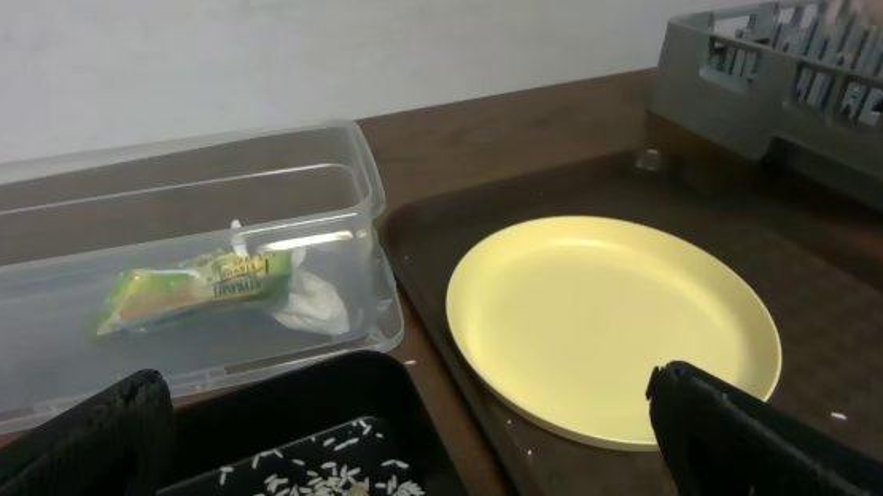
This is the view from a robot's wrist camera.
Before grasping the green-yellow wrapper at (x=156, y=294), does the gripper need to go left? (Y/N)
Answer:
Y
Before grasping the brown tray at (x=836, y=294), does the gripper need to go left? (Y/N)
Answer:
N
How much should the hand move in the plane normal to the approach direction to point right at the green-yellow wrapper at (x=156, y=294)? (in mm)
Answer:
left 162 millimetres, down 124 millimetres
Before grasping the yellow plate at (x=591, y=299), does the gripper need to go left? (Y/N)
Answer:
N
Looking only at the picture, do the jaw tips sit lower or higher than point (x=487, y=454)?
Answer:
higher
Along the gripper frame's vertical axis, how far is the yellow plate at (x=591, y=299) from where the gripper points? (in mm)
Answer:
down 129 millimetres
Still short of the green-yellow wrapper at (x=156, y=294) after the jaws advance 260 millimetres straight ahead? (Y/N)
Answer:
N
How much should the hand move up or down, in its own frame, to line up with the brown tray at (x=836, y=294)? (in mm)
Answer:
down 122 millimetres
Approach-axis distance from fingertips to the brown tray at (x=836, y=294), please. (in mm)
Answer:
203 millimetres
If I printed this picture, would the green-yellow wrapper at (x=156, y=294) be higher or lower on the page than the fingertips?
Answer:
higher
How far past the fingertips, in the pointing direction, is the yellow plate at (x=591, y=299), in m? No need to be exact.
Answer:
0.21 metres
